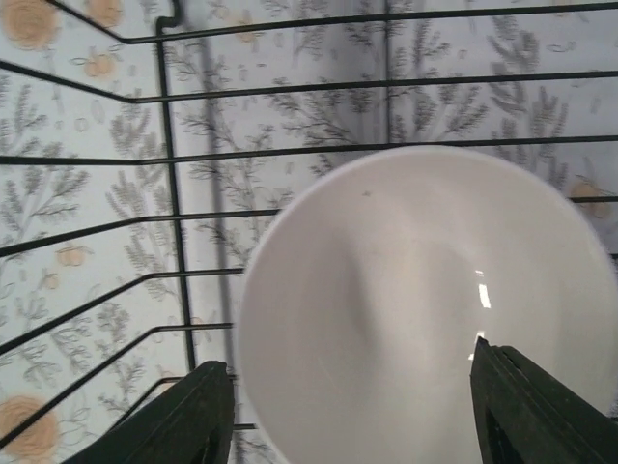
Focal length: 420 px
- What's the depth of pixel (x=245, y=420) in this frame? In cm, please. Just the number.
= 23.0
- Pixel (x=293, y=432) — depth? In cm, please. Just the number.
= 15.6
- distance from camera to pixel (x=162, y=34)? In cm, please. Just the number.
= 20.8
